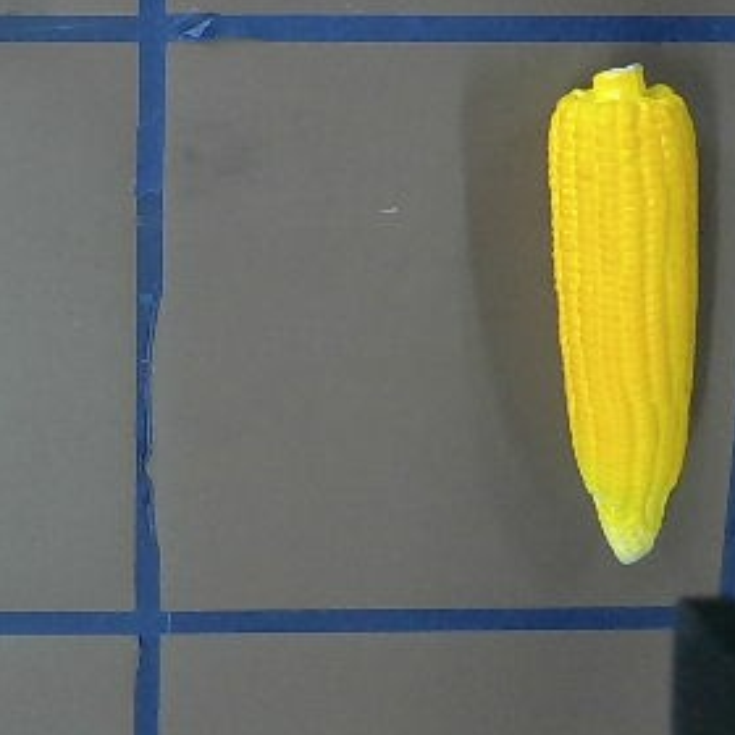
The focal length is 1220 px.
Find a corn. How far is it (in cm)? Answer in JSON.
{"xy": [623, 135], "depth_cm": 41.4}
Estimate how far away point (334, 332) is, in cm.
46.7
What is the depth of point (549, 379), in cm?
47.2
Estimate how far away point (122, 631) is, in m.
0.487
